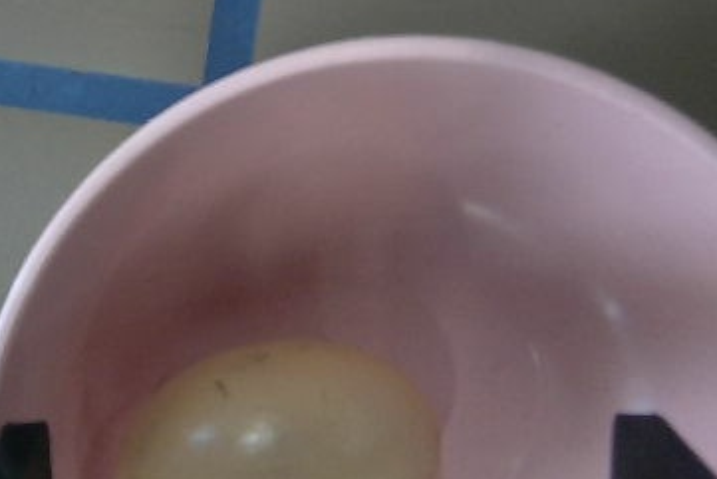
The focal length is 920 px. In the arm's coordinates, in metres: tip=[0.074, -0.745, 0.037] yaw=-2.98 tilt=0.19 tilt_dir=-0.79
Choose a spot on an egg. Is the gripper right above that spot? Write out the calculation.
Egg: pixel (279, 464)
Going straight down, the gripper lands at: (322, 439)
Gap right in the picture ≈ -0.007 m
Gap up in the picture ≈ -0.004 m
Picture right, in the arm's axes = (cos(yaw), sin(yaw)) = (cos(-2.98), sin(-2.98)) = (-0.987, -0.161)
Picture up, in the arm's axes = (-sin(yaw), cos(yaw)) = (0.161, -0.987)
Move = gap right * picture right + gap up * picture up = -0.007 * (-0.987, -0.161) + (-0.004) * (0.161, -0.987) = (0.006, 0.005) m
Target = tip + move = (0.074, -0.745) + (0.006, 0.005) = (0.080, -0.740) m
Distance to move = sqrt(0.006^2 + 0.005^2) = 0.008 m
Lined up (within 0.02 m)? 0.008 < 0.02, so yes
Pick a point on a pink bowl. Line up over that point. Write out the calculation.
Pink bowl: pixel (487, 215)
Going straight down, the gripper lands at: (322, 439)
Gap right in the picture ≈ 0.032 m
Gap up in the picture ≈ 0.037 m
Picture right, in the arm's axes = (cos(yaw), sin(yaw)) = (cos(-2.98), sin(-2.98)) = (-0.987, -0.161)
Picture up, in the arm's axes = (-sin(yaw), cos(yaw)) = (0.161, -0.987)
Move = gap right * picture right + gap up * picture up = 0.032 * (-0.987, -0.161) + 0.037 * (0.161, -0.987) = (-0.026, -0.042) m
Target = tip + move = (0.074, -0.745) + (-0.026, -0.042) = (0.048, -0.787) m
Distance to move = sqrt((-0.026)^2 + (-0.042)^2) = 0.049 m
Lined up already (within 0.02 m)? 0.049 >= 0.02, so no
